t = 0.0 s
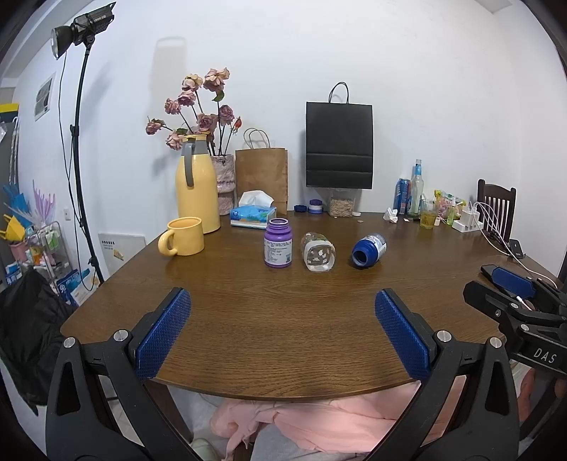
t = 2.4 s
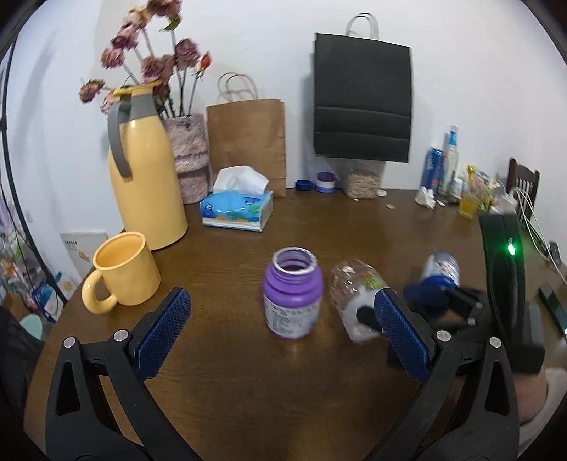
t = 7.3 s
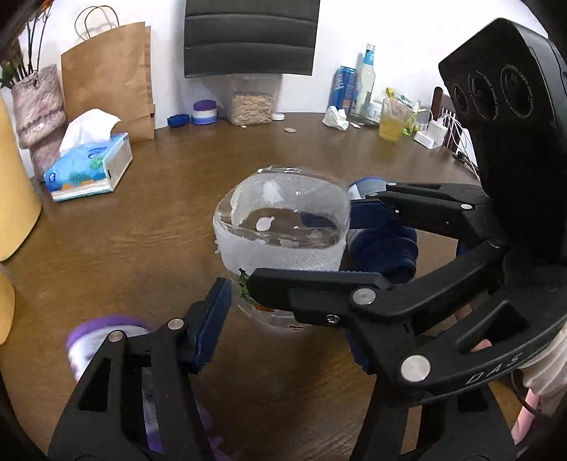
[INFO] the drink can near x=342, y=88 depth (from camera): 0.53 m.
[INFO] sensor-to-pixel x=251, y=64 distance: 0.32 m.
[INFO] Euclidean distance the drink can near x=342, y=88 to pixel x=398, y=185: 0.55 m.
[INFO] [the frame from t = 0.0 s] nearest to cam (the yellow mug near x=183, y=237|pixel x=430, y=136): The yellow mug near x=183, y=237.
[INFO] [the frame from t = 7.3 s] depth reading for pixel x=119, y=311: 0.13 m.
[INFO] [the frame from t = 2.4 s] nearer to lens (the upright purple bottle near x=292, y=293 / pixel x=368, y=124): The upright purple bottle near x=292, y=293.
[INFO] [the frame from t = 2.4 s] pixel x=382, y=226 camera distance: 0.46 m.
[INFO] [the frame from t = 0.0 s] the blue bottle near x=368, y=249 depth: 0.45 m.
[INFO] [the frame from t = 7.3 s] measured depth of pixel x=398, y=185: 0.14 m.
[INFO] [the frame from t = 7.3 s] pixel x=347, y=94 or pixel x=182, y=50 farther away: Pixel x=347, y=94.
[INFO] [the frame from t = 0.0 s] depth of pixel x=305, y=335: 0.29 m.
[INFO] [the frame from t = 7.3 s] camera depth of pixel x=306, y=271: 0.08 m.
